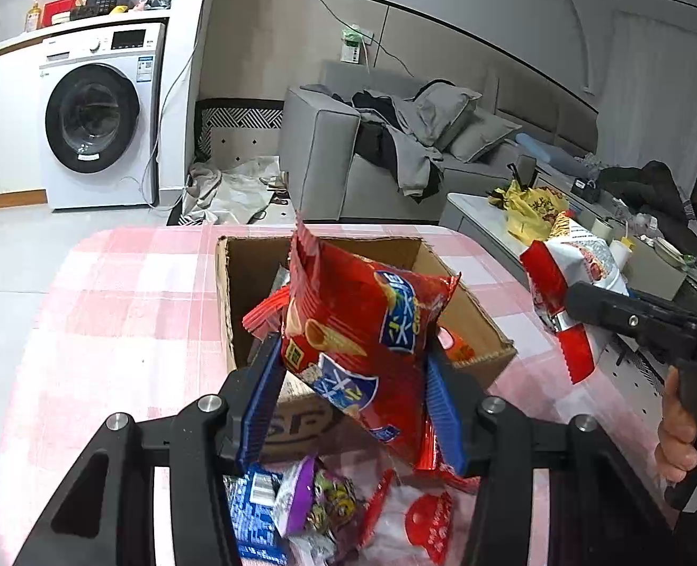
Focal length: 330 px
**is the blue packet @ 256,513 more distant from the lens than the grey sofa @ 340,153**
no

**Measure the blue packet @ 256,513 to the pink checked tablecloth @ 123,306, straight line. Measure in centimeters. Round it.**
36 centimeters

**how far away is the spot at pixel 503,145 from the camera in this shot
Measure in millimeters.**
2293 millimeters

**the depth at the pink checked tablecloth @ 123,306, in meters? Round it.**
0.41 meters

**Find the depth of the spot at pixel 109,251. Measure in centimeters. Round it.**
49 centimeters

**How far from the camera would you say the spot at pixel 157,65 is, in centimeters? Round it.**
129 centimeters

